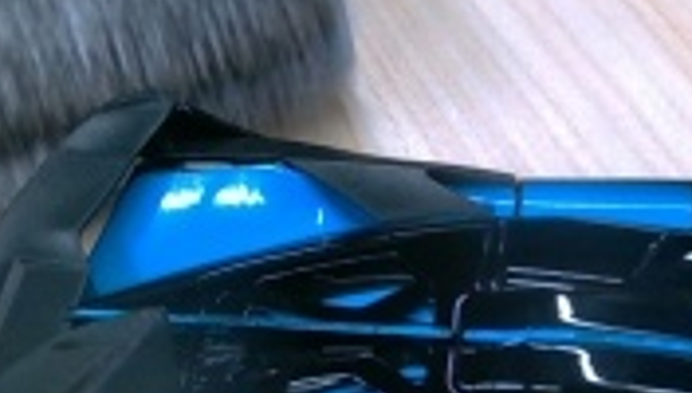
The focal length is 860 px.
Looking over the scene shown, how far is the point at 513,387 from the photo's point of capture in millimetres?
89

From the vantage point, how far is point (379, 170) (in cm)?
11.9

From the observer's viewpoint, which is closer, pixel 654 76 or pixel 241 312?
pixel 241 312

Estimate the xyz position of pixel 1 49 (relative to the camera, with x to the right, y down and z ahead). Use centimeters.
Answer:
(-5.1, -2.2, 14.5)

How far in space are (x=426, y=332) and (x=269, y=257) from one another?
0.026m

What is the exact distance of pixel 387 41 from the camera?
0.567 feet

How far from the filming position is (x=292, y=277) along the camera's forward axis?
109mm

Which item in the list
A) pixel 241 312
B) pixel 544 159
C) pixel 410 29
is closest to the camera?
pixel 241 312

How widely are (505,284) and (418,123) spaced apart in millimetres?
66

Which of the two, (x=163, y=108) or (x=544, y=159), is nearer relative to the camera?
(x=163, y=108)

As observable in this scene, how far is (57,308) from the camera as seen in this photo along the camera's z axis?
0.365 ft

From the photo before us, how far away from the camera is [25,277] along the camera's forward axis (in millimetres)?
114

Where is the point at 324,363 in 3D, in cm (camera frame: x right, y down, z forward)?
(-0.2, 1.9, 9.9)

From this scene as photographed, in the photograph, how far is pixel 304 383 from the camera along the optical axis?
9.9cm

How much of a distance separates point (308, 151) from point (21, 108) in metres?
0.051

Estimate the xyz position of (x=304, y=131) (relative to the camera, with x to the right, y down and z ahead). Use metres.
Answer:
(-0.007, -0.011, 0.163)

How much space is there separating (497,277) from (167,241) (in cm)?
4.5

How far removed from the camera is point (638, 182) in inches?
4.50

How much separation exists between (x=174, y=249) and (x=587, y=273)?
5.4 centimetres

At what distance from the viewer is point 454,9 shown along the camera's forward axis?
0.175 metres

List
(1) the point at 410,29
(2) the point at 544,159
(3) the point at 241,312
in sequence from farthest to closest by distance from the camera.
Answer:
1. (1) the point at 410,29
2. (2) the point at 544,159
3. (3) the point at 241,312

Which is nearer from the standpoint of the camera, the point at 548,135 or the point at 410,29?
the point at 548,135

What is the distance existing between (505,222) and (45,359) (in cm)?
5.4
